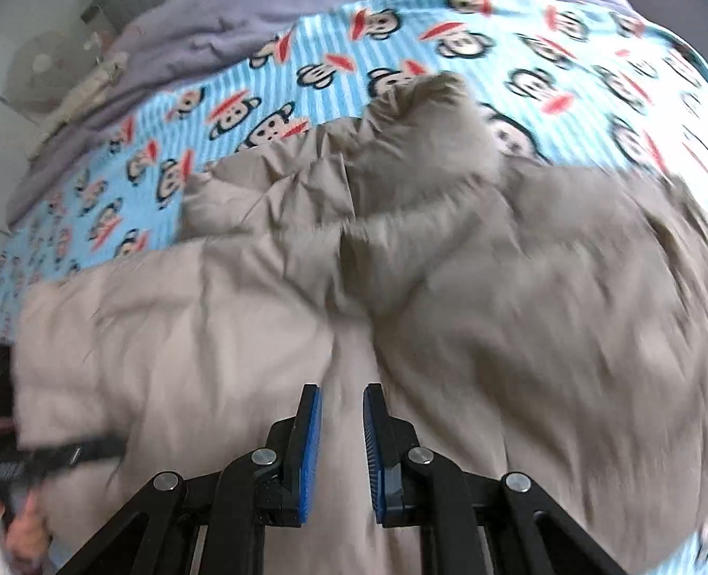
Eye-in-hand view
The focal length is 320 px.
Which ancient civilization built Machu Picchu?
Machu Picchu was built by the Inca.
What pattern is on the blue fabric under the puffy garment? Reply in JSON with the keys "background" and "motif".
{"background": "blue and white stripes", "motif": "cartoon monkey faces"}
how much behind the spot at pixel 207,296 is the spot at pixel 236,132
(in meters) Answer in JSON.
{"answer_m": 0.176}
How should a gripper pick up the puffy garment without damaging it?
Pinch a fold of the fabric gently and lift slowly so it doesn't snag or tear.
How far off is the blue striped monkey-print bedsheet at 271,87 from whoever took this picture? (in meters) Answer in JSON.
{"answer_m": 0.338}
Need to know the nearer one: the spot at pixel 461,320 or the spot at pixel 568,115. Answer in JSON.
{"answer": "spot at pixel 461,320"}
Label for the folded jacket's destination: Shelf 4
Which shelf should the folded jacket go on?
The folded jacket should go on shelf 4.
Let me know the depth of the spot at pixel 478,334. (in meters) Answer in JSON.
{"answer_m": 0.124}
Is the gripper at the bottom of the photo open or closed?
The gripper is open, with a gap between its two jaws.
